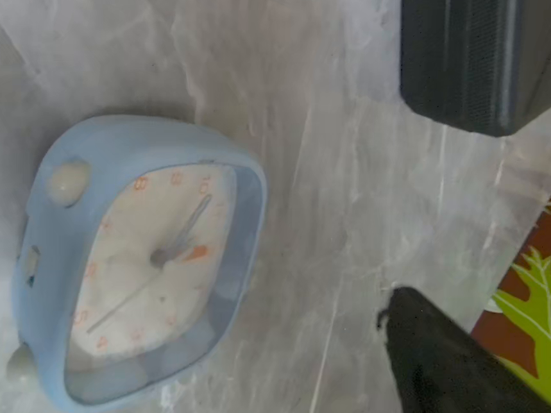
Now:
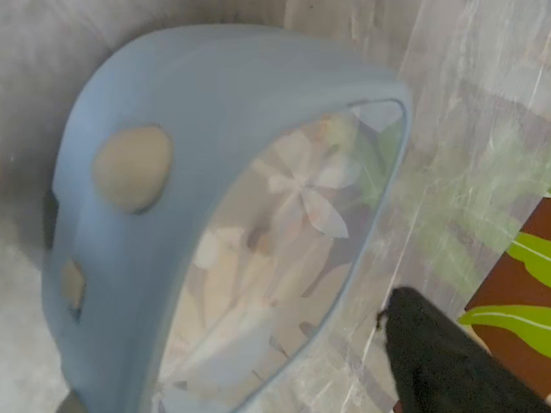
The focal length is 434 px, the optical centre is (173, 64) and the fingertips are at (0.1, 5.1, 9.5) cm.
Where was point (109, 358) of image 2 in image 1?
[47, 306]
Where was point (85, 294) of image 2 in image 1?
[38, 266]
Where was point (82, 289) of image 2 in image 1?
[36, 261]
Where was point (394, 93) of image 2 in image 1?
[243, 162]
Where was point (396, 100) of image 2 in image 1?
[247, 168]
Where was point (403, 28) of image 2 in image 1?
[294, 131]
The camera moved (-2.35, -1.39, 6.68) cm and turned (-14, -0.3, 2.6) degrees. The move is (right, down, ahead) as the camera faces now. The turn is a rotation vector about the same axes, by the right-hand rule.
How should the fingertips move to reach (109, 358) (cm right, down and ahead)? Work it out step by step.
Same point in image 1: (47, 306)
Lens distortion: small
Without the rotation = (47, 306) rotated by (14, 0.3, -2.6) degrees = (69, 186)
Disparity in y = 186 - 358 = -172 px
Pixels from centre = 186 - 64 = 122 px
Depth = (focal length * move down - pixels from centre * move ahead) / disparity = (434 * (-1.39) - 122 * 6.68) / (-172) = (-603.26 - 814.96) / (-172) = -1418.22 / (-172) = 8.2 cm
Right of the camera ~ -1.2 cm
Down from the camera ~ 5.2 cm
From the fingertips = (right, down, depth) - fingertips = (-1.2, 5.2, 8.2) - (0.1, 5.1, 9.5) = (-1.3, 0.1, -1.3) cm
Would closing now pinch that exact spot? yes
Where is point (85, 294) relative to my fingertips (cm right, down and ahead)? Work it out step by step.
Same point in image 1: (38, 266)
Lens distortion: small
Without the rotation = (38, 266) rotated by (14, 0.3, -2.6) degrees = (57, 153)
Disparity in y = 153 - 294 = -141 px
Pixels from centre = 153 - 64 = 89 px
Depth = (focal length * move down - pixels from centre * move ahead) / disparity = (434 * (-1.39) - 89 * 6.68) / (-141) = (-603.26 - 594.52) / (-141) = -1197.78 / (-141) = 8.5 cm
Right of the camera ~ -1.7 cm
Down from the camera ~ 4.2 cm
From the fingertips = (right, down, depth) - fingertips = (-1.7, 4.2, 8.5) - (0.1, 5.1, 9.5) = (-1.8, -0.9, -1.0) cm
Would closing now pinch that exact spot? maybe
